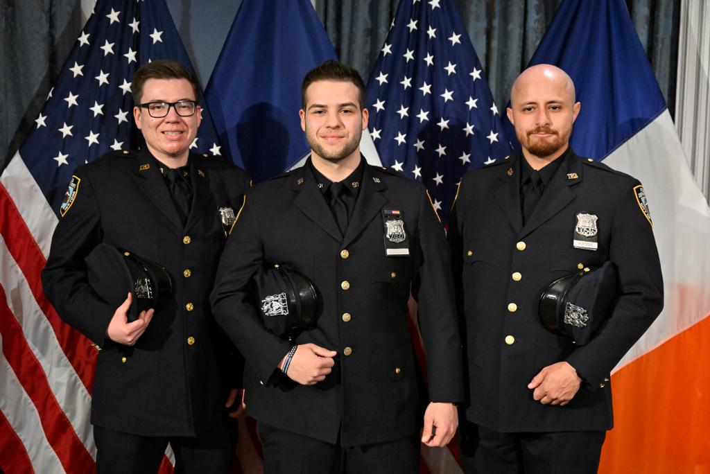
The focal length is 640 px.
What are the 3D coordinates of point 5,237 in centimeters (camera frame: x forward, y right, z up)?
(285, -156, 0)

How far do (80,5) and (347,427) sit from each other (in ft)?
8.51

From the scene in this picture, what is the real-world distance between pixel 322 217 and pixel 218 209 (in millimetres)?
523

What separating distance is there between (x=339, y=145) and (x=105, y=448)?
1347mm

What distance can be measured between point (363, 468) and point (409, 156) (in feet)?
5.18

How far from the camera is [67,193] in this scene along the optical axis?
7.75 feet

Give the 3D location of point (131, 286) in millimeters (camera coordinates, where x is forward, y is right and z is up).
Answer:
(2105, -735, -163)

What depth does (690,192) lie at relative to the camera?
299cm

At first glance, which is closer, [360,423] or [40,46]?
[360,423]

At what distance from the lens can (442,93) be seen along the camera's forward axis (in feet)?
10.3

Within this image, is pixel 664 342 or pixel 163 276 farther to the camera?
pixel 664 342

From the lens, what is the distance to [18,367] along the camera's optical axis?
2879 mm

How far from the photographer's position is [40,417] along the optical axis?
114 inches

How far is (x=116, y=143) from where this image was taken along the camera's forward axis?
2.96m

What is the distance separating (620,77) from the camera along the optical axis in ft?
10.1

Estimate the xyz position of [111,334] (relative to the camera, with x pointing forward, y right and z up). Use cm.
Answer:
(214, -81, -33)

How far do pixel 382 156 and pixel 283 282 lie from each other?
130 cm

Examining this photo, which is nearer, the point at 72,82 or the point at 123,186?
the point at 123,186

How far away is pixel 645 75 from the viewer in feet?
10.0

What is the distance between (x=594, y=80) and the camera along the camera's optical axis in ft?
10.2

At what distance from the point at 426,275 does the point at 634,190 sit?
77 centimetres
